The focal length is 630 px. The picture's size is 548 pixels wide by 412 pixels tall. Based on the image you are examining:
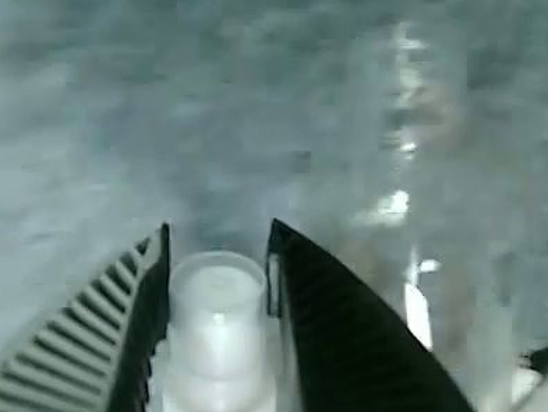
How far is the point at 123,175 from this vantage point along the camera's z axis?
0.421 ft

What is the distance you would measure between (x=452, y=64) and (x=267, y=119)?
0.041 metres

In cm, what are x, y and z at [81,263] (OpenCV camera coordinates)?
(-4.3, 1.3, 13.8)

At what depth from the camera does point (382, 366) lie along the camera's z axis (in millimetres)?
94

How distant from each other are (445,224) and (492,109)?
3.1 cm

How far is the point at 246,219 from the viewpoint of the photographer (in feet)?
0.468

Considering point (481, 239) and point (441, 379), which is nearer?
point (441, 379)

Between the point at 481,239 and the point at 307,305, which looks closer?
the point at 307,305

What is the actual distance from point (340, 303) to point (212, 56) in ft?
0.171

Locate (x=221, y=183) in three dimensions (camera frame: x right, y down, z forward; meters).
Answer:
(-0.012, -0.005, 0.136)

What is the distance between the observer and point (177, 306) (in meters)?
0.121

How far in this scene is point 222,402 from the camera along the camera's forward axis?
12.4cm

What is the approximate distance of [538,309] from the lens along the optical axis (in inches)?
7.45

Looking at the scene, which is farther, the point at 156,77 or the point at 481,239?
the point at 481,239

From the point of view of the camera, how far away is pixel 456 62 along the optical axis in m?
0.135

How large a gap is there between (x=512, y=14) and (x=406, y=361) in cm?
7.8

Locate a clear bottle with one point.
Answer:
(406,161)

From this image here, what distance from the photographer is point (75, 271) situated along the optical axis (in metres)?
0.139
